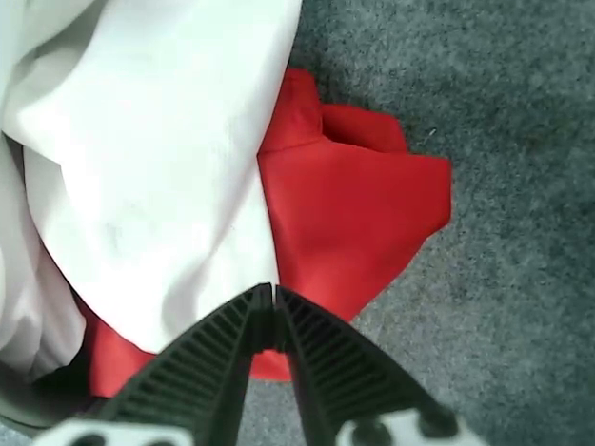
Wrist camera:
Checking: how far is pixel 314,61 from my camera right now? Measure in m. Approx. 0.174 m.
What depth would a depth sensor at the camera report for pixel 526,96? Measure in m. Approx. 0.178 m.
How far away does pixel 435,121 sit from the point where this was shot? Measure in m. Approx. 0.181 m.
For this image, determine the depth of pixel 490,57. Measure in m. Approx. 0.173 m.
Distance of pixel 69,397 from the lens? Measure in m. Approx. 0.167 m.
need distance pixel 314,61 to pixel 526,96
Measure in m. Approx. 0.088 m.
